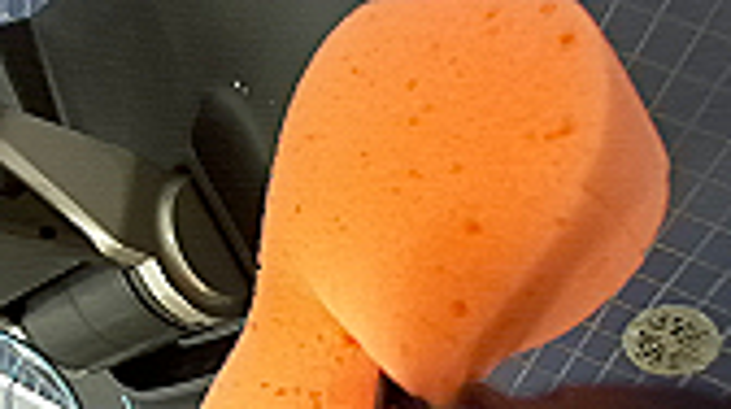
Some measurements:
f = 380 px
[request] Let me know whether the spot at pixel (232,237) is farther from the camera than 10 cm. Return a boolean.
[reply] true
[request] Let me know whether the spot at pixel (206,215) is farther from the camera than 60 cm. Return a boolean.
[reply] false
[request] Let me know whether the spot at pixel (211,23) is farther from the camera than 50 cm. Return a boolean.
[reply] false
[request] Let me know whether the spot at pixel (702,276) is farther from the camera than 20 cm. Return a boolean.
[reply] true
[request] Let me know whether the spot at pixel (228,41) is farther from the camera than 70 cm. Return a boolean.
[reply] false
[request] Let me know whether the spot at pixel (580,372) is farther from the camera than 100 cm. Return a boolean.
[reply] false
